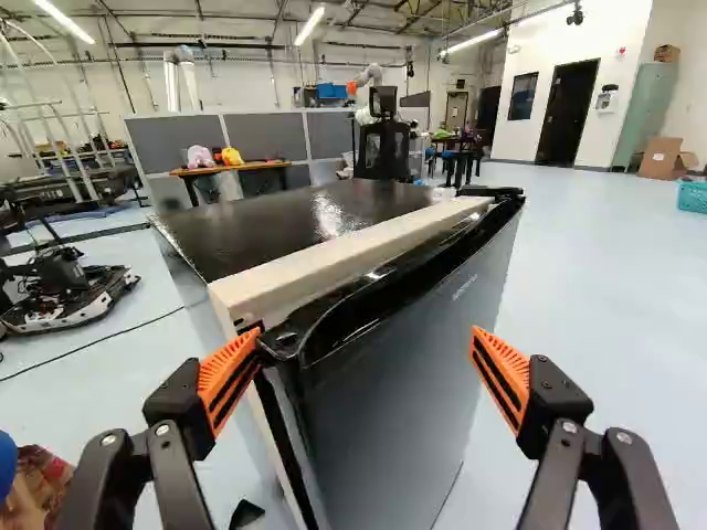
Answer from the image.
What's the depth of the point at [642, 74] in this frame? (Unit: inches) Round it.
about 173 in
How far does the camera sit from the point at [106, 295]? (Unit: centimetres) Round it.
about 160 cm
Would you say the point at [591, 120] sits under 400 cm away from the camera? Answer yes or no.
no
